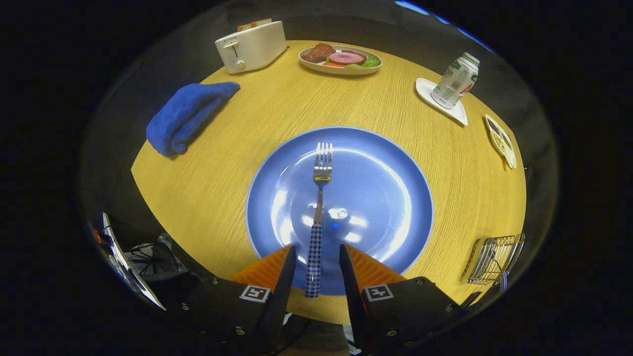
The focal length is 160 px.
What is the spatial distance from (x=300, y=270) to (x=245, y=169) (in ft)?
0.513

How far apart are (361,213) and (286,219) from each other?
8.2 centimetres

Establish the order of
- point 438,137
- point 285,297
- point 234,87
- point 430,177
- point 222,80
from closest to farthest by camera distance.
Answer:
point 285,297, point 430,177, point 438,137, point 234,87, point 222,80

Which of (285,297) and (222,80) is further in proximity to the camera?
(222,80)

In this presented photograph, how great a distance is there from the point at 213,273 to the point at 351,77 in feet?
1.523

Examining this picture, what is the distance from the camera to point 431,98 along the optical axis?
0.814 ft

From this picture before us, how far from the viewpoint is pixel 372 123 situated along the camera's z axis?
0.221m

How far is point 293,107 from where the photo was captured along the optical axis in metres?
0.234

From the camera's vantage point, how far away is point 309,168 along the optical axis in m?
0.184

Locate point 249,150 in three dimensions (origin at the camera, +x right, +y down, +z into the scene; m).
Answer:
(-0.099, -0.056, 0.208)

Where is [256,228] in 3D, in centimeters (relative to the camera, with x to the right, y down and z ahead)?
(-6.3, 5.0, 14.7)

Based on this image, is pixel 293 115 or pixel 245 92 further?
pixel 245 92

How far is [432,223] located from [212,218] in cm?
26.7

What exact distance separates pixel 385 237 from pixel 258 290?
0.143 meters

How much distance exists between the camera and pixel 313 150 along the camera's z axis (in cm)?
18.6

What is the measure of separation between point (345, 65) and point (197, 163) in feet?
1.232

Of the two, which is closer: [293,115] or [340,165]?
[340,165]

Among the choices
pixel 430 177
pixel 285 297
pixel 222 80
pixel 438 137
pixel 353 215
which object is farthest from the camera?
pixel 222 80

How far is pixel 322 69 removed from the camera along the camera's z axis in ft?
0.826

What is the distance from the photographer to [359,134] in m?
0.181

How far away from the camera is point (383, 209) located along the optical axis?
0.171 meters

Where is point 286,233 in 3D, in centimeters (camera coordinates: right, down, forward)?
(-3.6, 5.9, 16.1)

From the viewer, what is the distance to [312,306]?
139 millimetres
